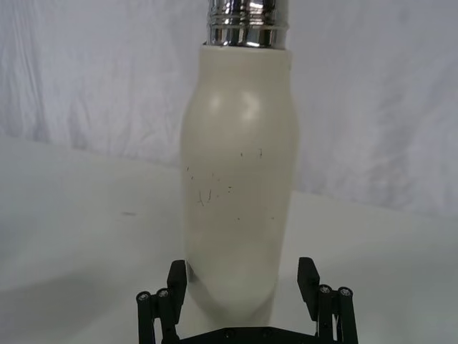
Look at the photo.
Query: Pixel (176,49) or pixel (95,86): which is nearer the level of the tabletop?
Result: pixel (95,86)
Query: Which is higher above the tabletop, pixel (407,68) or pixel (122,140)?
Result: pixel (407,68)
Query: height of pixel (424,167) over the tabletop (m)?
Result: 0.055
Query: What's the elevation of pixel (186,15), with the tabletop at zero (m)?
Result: 0.257
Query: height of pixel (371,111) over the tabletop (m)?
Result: 0.131
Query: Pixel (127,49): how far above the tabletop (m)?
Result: 0.199
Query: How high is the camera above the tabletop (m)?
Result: 0.203
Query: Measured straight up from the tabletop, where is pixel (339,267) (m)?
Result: 0.000
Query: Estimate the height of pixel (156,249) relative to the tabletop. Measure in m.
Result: 0.000
